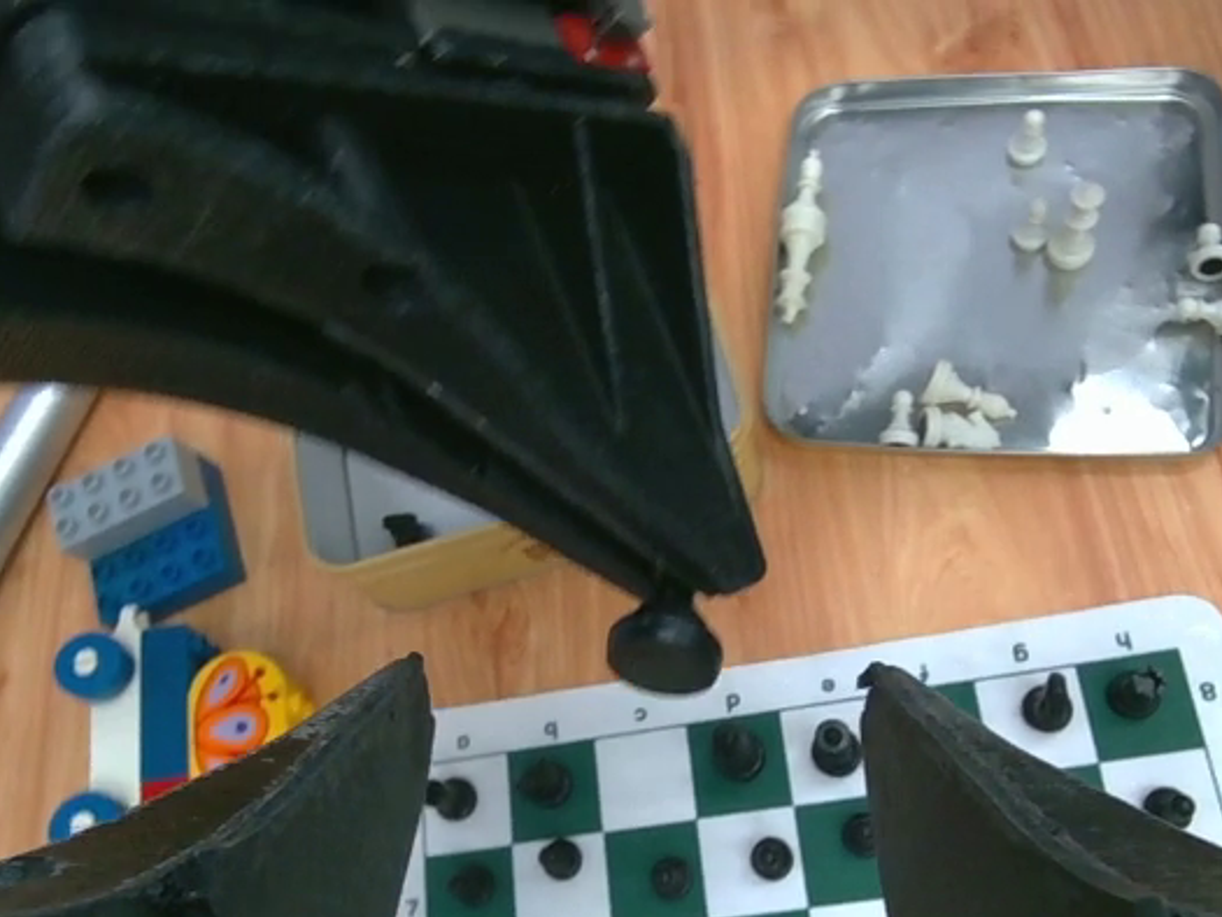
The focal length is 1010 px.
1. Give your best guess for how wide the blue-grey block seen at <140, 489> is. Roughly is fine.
36 mm
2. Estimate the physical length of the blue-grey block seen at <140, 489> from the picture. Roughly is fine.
69 mm
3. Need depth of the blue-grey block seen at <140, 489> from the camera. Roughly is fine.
440 mm
